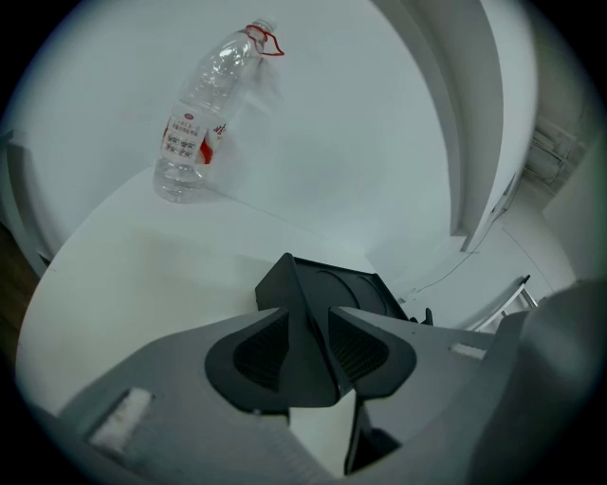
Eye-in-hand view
distance from the box at (x=335, y=283) to the surface at (x=218, y=170) (metres)? Reply in plain English.
Answer: Approximately 0.298 meters.
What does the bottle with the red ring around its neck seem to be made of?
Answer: It seems to be made of clear plastic.
Is the surface at (x=281, y=265) or is the box at (x=335, y=283) the farther one from the camera? Reply in plain English.
Answer: Probably the box at (x=335, y=283).
Farther one, the surface at (x=193, y=213) or the bottle at (x=194, y=124)? Reply in plain English.
Answer: My answer is the surface at (x=193, y=213).
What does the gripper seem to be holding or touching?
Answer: It seems to be holding or touching a black, box-like object.
From the bottle at (x=194, y=124), how far is the surface at (x=263, y=229) (metres)? Reply in plain English.
Answer: About 0.217 meters apart.
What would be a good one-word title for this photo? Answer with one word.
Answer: Robotics
